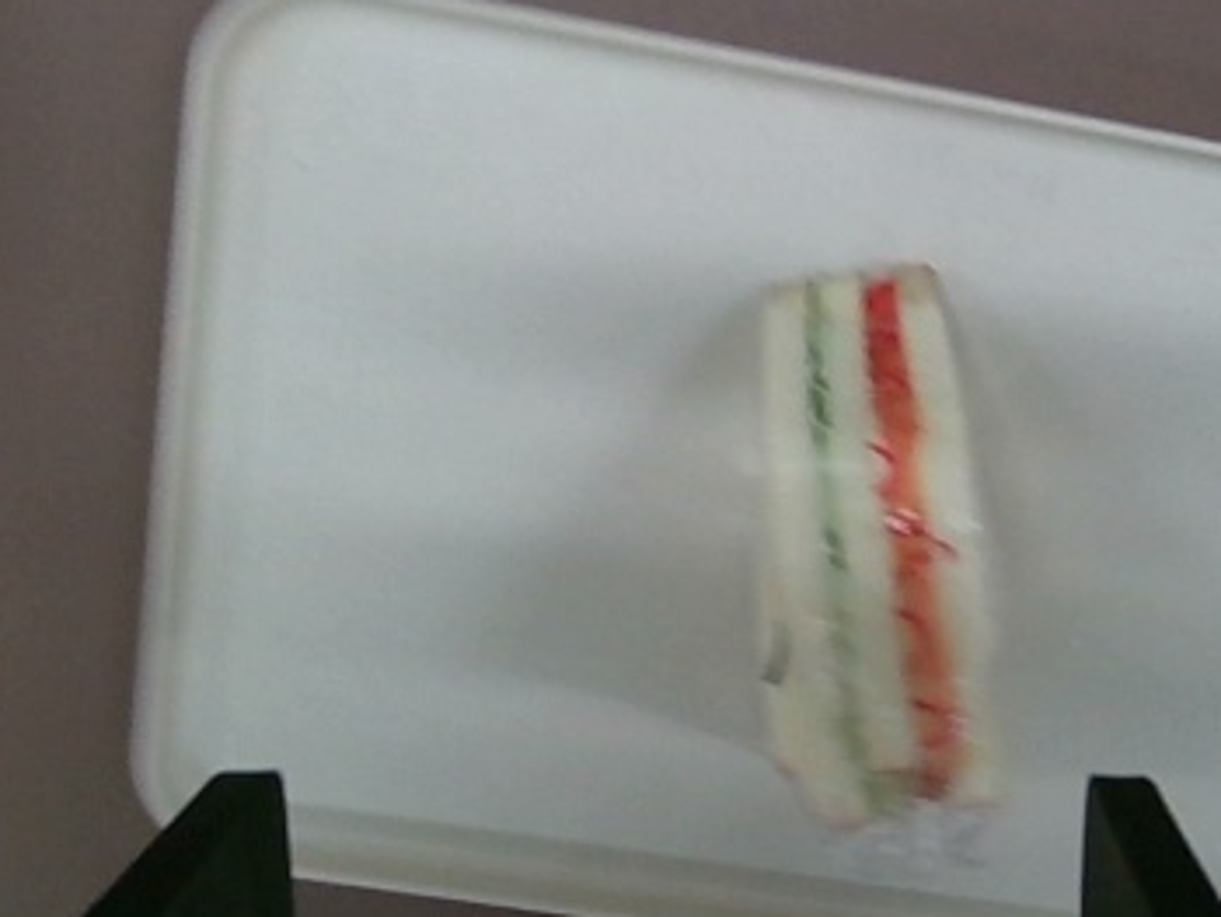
Input: Could you tell me whether the sandwich would fit into a gap 10 centimetres wide?
Output: yes
Input: How long is the sandwich from one end to the other?
Output: about 14.4 centimetres
Input: Camera distance of the sandwich?
Output: about 32.6 centimetres
